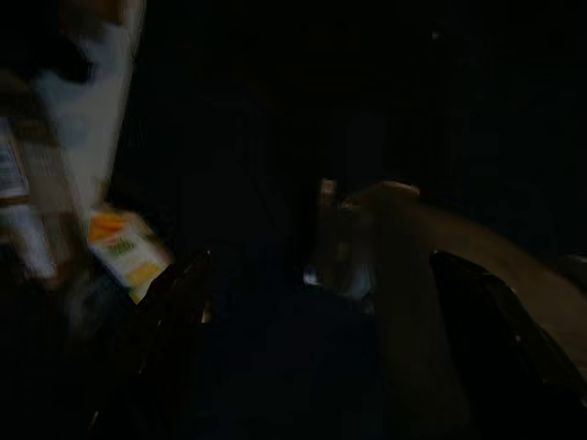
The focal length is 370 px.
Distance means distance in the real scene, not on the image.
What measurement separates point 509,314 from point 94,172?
2.046 feet

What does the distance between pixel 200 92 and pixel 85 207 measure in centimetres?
25.4

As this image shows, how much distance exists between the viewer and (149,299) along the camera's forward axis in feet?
0.27

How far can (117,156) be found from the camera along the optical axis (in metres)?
0.57

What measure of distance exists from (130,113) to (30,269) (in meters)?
0.26

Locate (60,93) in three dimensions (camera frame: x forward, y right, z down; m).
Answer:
(0.554, -0.355, -0.194)

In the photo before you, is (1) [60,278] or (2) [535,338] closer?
(2) [535,338]

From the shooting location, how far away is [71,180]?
0.57 meters

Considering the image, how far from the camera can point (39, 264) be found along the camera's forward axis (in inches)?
18.85

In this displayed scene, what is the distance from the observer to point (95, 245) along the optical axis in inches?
20.65

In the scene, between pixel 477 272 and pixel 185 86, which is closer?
pixel 477 272

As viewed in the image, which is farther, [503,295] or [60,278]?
[60,278]

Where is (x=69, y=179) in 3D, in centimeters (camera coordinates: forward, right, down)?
(56.5, -34.7, -6.6)

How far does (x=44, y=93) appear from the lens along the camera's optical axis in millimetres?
550

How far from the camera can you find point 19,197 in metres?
0.48

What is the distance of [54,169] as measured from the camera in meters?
0.54

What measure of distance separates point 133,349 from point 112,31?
616 mm

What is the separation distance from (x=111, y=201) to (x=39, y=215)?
0.345 feet

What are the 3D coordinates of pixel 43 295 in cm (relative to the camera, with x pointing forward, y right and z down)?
(47.7, -32.6, 9.6)

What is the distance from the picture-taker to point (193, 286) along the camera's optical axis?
0.09 m

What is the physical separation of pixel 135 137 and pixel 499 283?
22.92 inches
